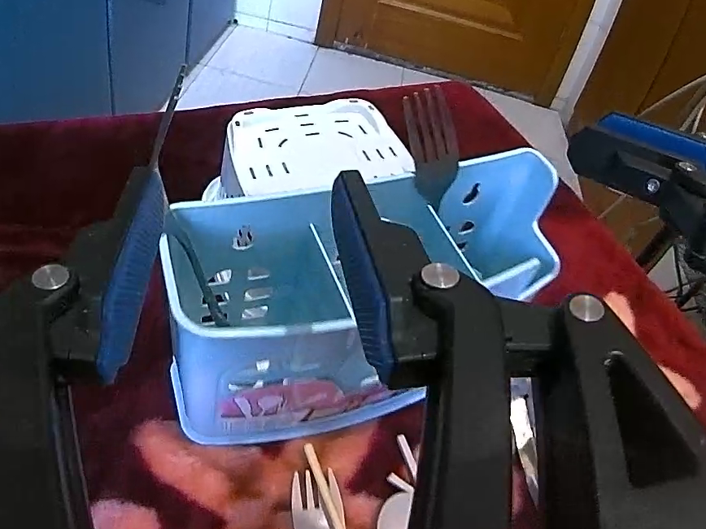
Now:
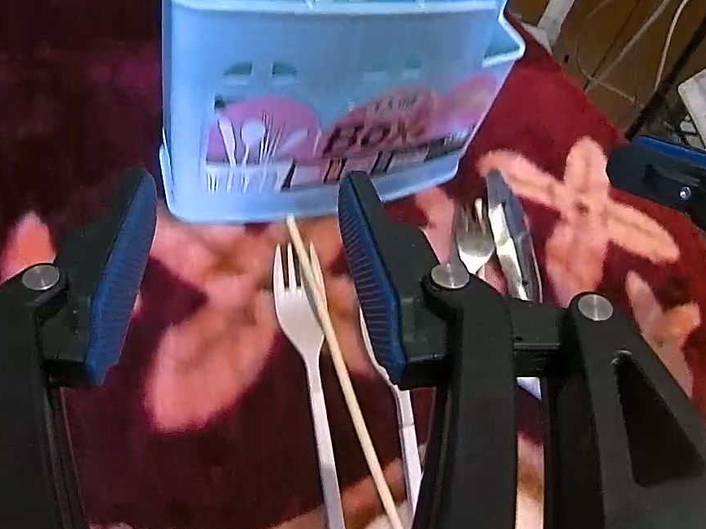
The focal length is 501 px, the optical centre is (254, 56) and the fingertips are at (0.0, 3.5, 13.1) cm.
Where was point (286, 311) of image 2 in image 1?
out of view
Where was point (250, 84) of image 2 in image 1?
[266, 371]
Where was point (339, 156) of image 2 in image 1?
[360, 397]
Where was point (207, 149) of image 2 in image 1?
[222, 411]
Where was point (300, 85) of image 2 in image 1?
[319, 368]
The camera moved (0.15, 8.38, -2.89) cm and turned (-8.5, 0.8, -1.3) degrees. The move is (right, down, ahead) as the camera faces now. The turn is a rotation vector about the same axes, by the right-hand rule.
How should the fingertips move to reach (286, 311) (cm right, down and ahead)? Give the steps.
Same point in image 1: out of view, so can't triangulate
Depth ≈ 22.3 cm
Right of the camera ≈ 1.6 cm
Down from the camera ≈ 12.6 cm
Offset = (right, down, depth) − fingertips = (1.6, 12.6, 22.3) − (0.0, 3.5, 13.1) = (1.6, 9.1, 9.2) cm
Is that point where the fingertips would close? no
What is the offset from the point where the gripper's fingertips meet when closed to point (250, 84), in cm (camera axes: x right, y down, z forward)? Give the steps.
Same point in image 1: (266, 371)
Lens distortion: too large to triangulate
Depth ≈ 20.7 cm
Right of the camera = (x − centre x) × depth ÷ focal length = (250 − 254) × 20.7 ÷ 501 = -0.2 cm
Down from the camera = (y − centre y) × depth ÷ focal length = (84 − 56) × 20.7 ÷ 501 = 1.2 cm
Offset = (right, down, depth) − fingertips = (-0.2, 1.2, 20.7) − (0.0, 3.5, 13.1) = (-0.2, -2.3, 7.6) cm
Is that point where the fingertips would close? no
